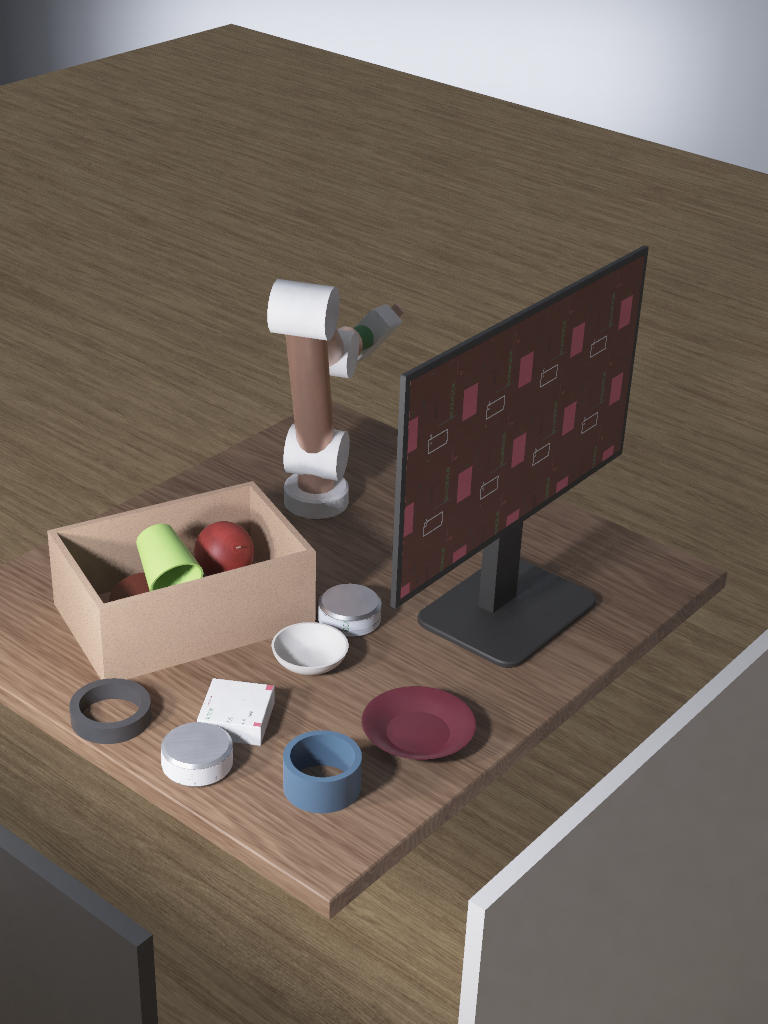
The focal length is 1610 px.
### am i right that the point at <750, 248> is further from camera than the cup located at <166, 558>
Yes.

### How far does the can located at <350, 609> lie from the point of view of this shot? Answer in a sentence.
It's roughly 2.16 m from the lens.

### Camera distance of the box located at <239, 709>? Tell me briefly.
Maybe 1.98 m.

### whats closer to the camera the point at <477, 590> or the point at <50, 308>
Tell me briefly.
the point at <477, 590>

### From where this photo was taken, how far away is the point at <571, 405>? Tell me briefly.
Maybe 2.14 m.

